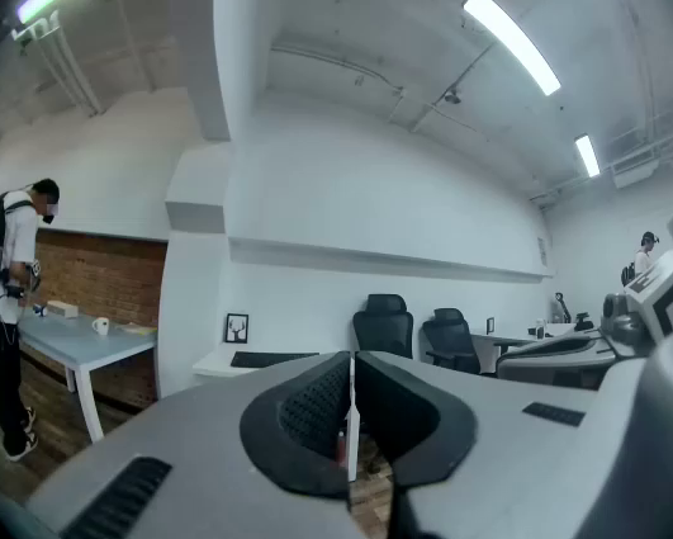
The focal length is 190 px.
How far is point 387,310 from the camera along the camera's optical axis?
1497 mm

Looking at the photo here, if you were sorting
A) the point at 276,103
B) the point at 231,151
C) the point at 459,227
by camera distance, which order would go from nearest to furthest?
the point at 231,151
the point at 276,103
the point at 459,227

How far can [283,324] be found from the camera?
137.4cm

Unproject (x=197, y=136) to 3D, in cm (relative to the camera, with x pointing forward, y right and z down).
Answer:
(104.9, -103.7, -94.4)

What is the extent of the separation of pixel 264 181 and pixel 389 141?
4.502 feet

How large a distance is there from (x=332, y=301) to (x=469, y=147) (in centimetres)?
261.3

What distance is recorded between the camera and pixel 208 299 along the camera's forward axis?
1091mm

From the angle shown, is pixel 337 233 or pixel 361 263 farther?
pixel 361 263

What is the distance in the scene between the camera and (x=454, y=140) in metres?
1.850

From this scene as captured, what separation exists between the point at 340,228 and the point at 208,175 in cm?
98.8

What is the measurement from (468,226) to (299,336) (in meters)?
2.069

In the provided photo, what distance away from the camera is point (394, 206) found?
1582 mm

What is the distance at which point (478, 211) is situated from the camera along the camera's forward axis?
1.961 m

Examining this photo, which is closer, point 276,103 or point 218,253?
point 218,253

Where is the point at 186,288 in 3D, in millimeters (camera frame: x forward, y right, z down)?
(1061, -949, 131)

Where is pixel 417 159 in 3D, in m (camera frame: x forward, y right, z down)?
(1.790, 0.880, -1.211)

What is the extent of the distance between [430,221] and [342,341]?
1361mm

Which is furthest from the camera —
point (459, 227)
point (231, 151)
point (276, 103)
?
point (459, 227)

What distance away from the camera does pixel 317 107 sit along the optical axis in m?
1.536

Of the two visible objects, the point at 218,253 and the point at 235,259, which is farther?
the point at 235,259

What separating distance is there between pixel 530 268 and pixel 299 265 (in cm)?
350.6

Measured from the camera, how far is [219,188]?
1.057 m

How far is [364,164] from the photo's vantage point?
157.0cm
